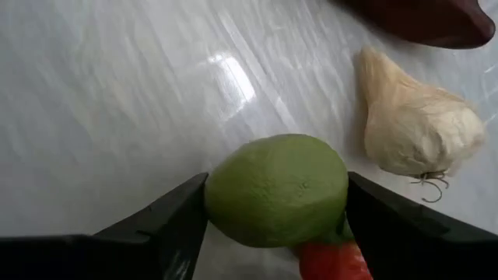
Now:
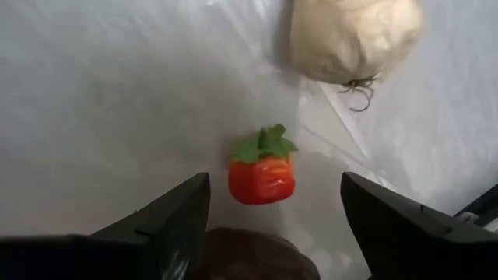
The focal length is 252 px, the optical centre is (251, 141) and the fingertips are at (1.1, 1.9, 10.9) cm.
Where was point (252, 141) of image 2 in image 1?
[333, 224]
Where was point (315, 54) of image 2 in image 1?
[398, 146]
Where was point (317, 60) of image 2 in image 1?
[399, 151]
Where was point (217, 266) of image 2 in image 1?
out of view
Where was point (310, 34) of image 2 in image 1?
[394, 129]
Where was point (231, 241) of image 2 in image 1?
out of view
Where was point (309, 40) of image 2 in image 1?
[393, 134]
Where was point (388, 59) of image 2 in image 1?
[460, 156]
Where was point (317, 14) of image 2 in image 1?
[399, 116]
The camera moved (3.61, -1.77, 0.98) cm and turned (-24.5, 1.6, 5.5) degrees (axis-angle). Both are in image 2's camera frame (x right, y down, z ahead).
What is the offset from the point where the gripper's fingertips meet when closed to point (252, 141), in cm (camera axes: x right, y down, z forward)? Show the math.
Match in image 1: (333, 224)
Lens distortion: small
Corrected for the turn = (333, 224) rotated by (24.5, -1.6, -5.5) degrees = (324, 106)
Parallax in x = 324 - 252 = 72 px
Pixels from centre = 324 - 251 = 73 px
Depth = (focal length * move right - pixels from centre * move ahead) / parallax = (252 * 3.61 - 73 * 0.98) / 72 = (909.72 - 71.54) / 72 = 838.18 / 72 = 11.6 cm
Right of the camera = (x - centre x) * depth / focal length = (252 - 251) * 11.6 / 252 = 0.0 cm
Down from the camera = (y - centre y) * depth / focal length = (141 - 141) * 11.6 / 252 = 0.0 cm
From the fingertips = (right, down, depth) - fingertips = (0.0, 0.0, 11.6) - (1.1, 1.9, 10.9) = (-1.1, -1.9, 0.7) cm
Between the fingers? maybe
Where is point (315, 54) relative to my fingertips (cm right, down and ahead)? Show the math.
Match in image 1: (398, 146)
Lens distortion: small
Corrected for the turn = (398, 146) rotated by (24.5, -1.6, -5.5) degrees = (397, 17)
Parallax in x = 397 - 315 = 82 px
Pixels from centre = 397 - 251 = 146 px
Depth = (focal length * move right - pixels from centre * move ahead) / parallax = (252 * 3.61 - 146 * 0.98) / 82 = (909.72 - 143.08) / 82 = 766.64 / 82 = 9.3 cm
Right of the camera = (x - centre x) * depth / focal length = (315 - 251) * 9.3 / 252 = 2.4 cm
Down from the camera = (y - centre y) * depth / focal length = (54 - 141) * 9.3 / 252 = -3.2 cm
From the fingertips = (right, down, depth) - fingertips = (2.4, -3.2, 9.3) - (1.1, 1.9, 10.9) = (1.3, -5.1, -1.6) cm
Between the fingers? no
